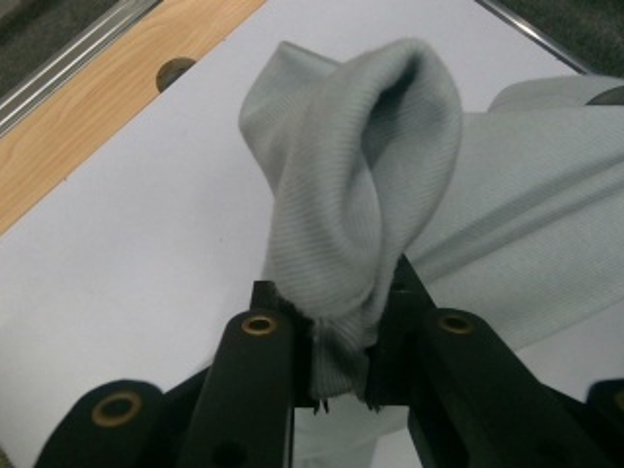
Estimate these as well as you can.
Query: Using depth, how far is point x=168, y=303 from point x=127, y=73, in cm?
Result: 24.7 cm
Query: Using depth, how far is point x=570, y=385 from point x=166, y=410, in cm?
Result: 36.0 cm
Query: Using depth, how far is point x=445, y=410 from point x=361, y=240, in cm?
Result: 3.0 cm
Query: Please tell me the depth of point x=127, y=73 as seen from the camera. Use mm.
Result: 423 mm
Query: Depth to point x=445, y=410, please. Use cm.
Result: 6.4 cm
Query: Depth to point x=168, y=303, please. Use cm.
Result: 34.5 cm
